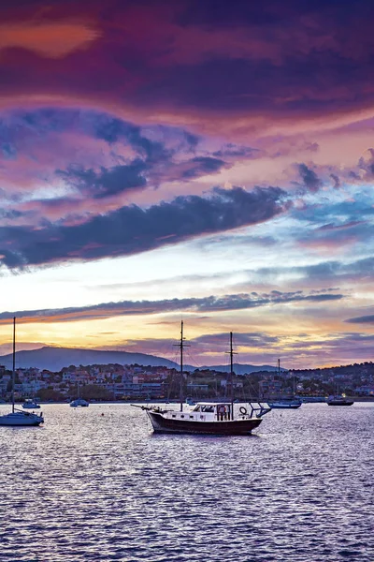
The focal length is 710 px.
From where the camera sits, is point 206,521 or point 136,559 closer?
point 136,559

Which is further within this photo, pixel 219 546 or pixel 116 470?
pixel 116 470

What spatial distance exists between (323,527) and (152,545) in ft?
39.5

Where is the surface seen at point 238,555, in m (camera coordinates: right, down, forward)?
(2.94, 15.55, 40.16)

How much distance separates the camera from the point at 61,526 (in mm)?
47750

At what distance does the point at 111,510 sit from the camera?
176 ft

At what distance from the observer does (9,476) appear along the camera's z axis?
74.4 meters

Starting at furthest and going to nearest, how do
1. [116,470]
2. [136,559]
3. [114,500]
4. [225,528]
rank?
[116,470]
[114,500]
[225,528]
[136,559]

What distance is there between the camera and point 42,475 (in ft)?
245

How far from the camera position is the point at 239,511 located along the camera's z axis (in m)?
53.0

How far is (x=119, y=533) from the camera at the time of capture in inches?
1802

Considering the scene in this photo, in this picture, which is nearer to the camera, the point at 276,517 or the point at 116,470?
the point at 276,517

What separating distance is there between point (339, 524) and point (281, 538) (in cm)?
609

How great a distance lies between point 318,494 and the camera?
61219mm

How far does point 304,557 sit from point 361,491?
24.9 m

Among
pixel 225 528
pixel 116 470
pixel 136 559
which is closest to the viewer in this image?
pixel 136 559

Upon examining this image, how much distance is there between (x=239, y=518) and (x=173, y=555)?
1125 cm

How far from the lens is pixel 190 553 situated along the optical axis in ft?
134

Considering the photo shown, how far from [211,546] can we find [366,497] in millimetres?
21528

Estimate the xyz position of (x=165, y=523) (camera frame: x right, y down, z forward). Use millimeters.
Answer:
(-1459, 16765, 49156)

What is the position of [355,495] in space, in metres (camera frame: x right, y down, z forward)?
(14.30, 18.18, 60.03)

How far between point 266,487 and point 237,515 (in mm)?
14437

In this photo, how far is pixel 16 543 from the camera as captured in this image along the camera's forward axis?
42969 mm
